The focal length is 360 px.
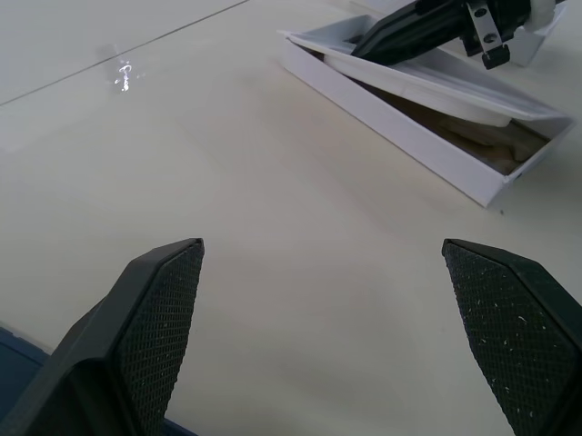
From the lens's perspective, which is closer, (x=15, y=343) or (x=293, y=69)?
(x=15, y=343)

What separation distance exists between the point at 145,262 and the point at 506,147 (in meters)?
0.265

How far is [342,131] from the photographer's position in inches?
10.38

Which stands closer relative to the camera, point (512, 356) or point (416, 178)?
point (512, 356)

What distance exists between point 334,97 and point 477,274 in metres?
0.216

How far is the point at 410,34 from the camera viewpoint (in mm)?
233

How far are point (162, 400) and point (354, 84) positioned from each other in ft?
0.771

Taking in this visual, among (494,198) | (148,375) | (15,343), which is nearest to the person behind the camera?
(148,375)

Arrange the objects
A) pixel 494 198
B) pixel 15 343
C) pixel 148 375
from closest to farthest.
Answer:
pixel 148 375 → pixel 15 343 → pixel 494 198

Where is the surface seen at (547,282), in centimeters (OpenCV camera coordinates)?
(5.0, 1.2, 6.9)

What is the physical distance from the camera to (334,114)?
0.901ft

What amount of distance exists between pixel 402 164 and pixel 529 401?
19.8 cm

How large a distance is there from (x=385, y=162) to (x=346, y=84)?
0.064m

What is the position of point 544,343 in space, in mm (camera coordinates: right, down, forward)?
(45, 22, 63)

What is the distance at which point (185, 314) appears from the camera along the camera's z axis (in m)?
0.087

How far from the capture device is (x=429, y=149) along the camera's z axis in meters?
0.234

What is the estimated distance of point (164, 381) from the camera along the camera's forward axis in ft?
0.237

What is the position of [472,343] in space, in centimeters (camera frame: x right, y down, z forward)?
(4.4, 3.0, 8.6)

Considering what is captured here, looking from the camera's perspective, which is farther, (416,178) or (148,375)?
(416,178)

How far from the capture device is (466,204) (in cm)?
23.2

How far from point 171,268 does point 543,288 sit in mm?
75

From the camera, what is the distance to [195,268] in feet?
0.316

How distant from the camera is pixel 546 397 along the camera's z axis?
6.2 cm
